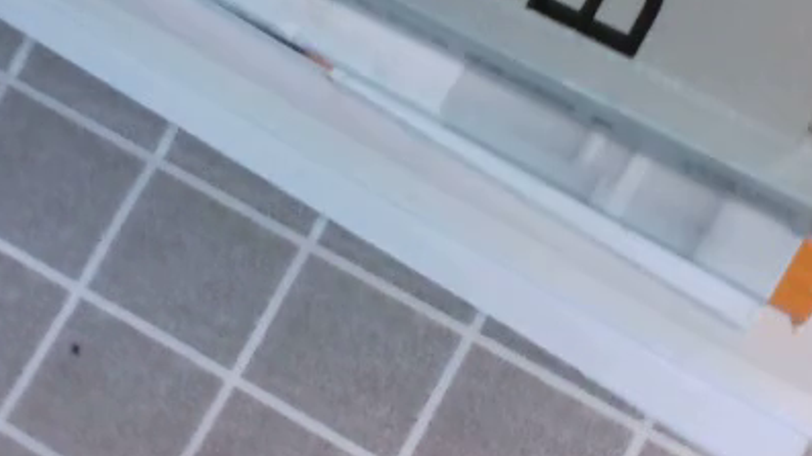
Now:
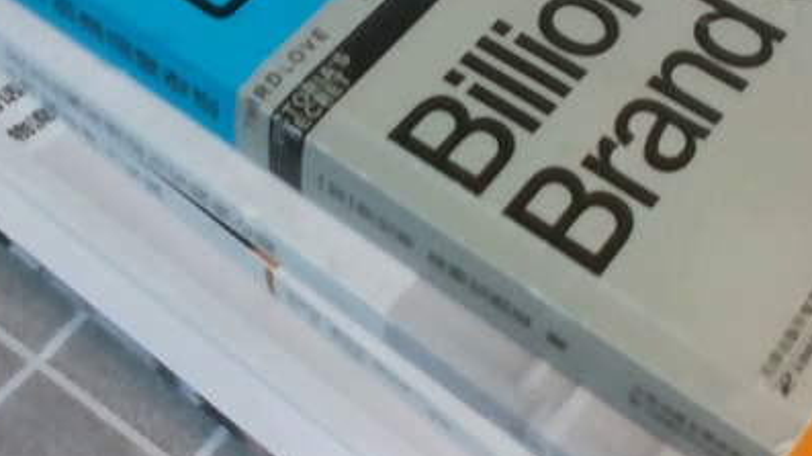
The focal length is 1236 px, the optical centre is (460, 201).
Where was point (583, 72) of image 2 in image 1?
out of view
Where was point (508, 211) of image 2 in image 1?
[532, 3]
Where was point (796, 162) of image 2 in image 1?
out of view
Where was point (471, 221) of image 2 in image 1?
[497, 21]
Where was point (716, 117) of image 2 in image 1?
out of view
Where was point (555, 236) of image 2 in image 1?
[583, 21]
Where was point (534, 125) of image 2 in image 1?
out of view
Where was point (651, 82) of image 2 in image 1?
out of view
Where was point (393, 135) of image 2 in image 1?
out of view
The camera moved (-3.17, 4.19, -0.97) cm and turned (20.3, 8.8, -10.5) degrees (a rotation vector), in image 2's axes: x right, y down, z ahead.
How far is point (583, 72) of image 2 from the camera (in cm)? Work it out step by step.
Match in image 1: out of view, so can't triangulate
Depth by eye ≈ 25.3 cm
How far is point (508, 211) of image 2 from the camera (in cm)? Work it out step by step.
Match in image 1: (532, 3)
Lens distortion: small
Without the rotation = (532, 3) rotated by (-20.3, -8.8, 10.5) degrees = (335, 443)
Disparity in y = 443 − 211 = 232 px
Pixels from centre = 443 − 201 = 242 px
Depth = (focal length × move down − pixels from centre × move ahead) ÷ disparity = (1236 × 4.19 − 242 × (-0.97)) ÷ 232 = (5178.84 − (-234.74)) ÷ 232 = 5413.58 ÷ 232 = 23.3 cm
